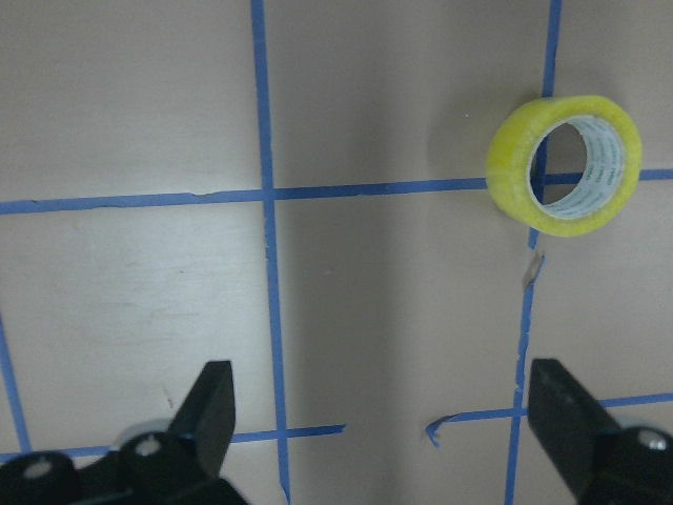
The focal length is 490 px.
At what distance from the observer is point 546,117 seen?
37.9 cm

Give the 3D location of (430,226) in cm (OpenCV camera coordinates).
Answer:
(7.7, -2.2, 44.2)

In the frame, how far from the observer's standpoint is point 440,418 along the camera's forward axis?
0.50 meters

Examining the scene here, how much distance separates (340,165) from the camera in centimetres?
41.8

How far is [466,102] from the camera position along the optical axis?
16.33 inches

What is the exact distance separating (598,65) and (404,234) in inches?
8.58

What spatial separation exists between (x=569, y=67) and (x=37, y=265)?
1.575ft

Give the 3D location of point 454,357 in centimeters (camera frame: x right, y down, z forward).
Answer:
(10.8, 10.4, 48.3)

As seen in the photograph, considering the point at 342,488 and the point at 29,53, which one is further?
the point at 342,488

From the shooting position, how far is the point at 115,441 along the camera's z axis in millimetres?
469

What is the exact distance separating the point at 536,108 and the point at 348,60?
15.5cm

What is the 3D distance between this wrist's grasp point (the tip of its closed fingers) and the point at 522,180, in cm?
27.6

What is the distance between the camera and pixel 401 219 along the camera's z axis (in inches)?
17.21

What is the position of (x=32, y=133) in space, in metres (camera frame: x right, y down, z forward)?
(-0.246, -0.092, 0.384)

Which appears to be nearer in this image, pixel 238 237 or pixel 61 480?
pixel 61 480

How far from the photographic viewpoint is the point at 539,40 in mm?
406

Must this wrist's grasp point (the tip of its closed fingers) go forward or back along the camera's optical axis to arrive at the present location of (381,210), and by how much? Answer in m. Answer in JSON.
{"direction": "forward", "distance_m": 0.274}

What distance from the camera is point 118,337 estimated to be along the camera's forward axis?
440 millimetres

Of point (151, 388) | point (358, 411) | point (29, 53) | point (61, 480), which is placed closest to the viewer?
point (61, 480)

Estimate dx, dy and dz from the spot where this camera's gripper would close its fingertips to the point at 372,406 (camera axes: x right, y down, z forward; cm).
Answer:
(1.6, 11.6, 33.0)

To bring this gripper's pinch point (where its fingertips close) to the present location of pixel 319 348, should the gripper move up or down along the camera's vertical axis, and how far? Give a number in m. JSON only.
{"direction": "down", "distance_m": 0.054}

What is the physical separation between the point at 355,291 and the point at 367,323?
34 millimetres

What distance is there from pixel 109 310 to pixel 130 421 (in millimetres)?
114

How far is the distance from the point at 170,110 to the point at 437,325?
30.3 centimetres

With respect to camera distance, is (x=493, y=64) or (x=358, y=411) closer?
(x=493, y=64)

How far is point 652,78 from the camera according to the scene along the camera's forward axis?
42.6 cm

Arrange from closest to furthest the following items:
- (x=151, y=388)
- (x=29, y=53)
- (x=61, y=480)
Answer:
(x=61, y=480) → (x=29, y=53) → (x=151, y=388)
